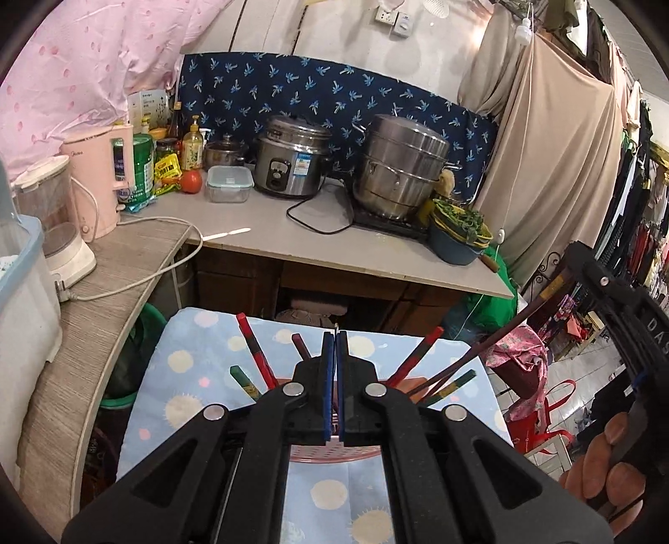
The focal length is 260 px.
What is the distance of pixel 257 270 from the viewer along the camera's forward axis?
0.77 metres

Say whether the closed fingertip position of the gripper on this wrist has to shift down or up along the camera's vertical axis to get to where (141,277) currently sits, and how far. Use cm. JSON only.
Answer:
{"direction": "up", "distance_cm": 2.4}

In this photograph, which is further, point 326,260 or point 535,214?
point 535,214

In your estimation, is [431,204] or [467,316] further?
[467,316]

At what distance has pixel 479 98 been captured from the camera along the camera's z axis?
862 millimetres

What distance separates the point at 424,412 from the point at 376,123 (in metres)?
0.82

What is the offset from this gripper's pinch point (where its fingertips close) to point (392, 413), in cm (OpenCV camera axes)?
(1.7, 0.7, -6.5)

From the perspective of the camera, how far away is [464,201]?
1045 millimetres

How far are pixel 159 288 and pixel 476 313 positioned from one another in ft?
3.79

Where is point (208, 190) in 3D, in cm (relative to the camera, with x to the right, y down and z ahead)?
(-38.1, -24.4, 68.3)

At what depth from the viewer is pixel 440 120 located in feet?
3.03

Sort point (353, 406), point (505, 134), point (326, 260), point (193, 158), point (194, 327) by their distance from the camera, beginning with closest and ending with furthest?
point (353, 406), point (194, 327), point (326, 260), point (193, 158), point (505, 134)

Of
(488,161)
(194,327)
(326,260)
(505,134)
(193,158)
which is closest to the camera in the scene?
(194,327)

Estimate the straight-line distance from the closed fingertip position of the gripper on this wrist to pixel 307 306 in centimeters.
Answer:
104.4

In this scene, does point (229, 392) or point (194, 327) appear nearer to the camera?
point (229, 392)

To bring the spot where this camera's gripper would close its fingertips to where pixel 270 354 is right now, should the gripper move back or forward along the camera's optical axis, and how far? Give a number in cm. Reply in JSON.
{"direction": "forward", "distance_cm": 29.0}

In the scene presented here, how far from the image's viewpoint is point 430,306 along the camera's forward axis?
93.8cm

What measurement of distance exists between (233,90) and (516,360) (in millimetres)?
1682

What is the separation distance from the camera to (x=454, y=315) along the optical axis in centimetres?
104.9

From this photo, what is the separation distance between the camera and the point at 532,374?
0.87m

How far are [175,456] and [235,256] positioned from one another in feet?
2.42

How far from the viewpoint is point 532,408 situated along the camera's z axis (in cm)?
84.9

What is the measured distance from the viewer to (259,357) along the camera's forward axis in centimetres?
20.4

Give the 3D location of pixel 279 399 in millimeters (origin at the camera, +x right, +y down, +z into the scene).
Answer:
(-17, 38, 68)

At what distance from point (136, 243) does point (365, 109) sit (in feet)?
3.07

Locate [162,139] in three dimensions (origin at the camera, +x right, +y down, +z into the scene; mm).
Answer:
(-612, -467, 670)

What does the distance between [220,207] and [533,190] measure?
1350mm
